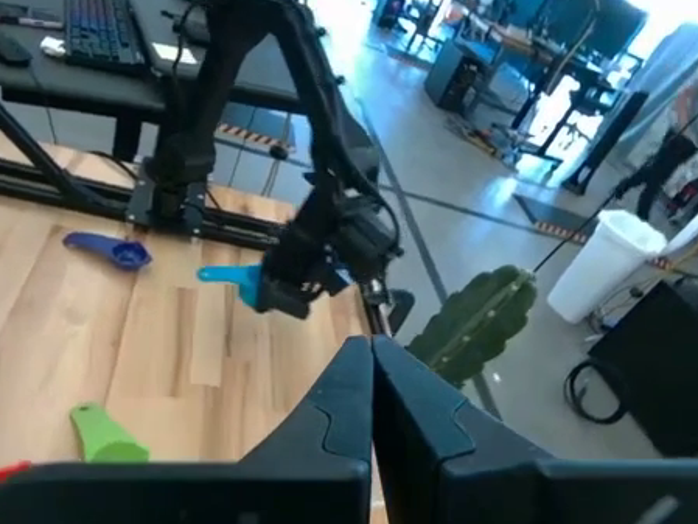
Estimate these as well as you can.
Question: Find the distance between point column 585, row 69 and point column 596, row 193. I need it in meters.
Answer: 1.29 m

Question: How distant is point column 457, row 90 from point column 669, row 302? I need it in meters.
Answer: 4.00 m

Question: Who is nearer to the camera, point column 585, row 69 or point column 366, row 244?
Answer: point column 366, row 244

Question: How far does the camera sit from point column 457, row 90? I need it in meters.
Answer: 5.83 m

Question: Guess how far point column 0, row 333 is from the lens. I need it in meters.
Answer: 0.59 m

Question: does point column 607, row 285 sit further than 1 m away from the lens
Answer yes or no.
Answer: yes

